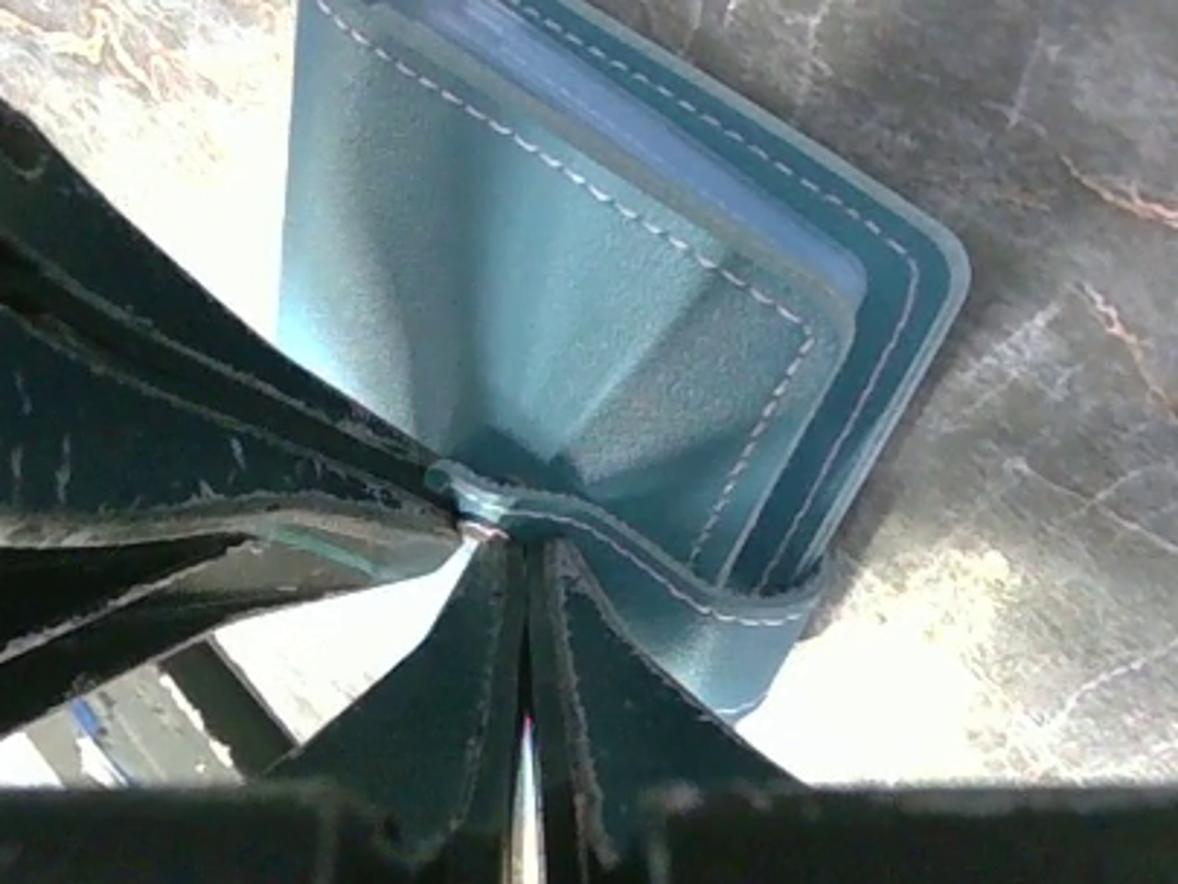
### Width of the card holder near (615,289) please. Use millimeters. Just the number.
76

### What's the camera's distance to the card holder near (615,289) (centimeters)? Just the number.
12.9

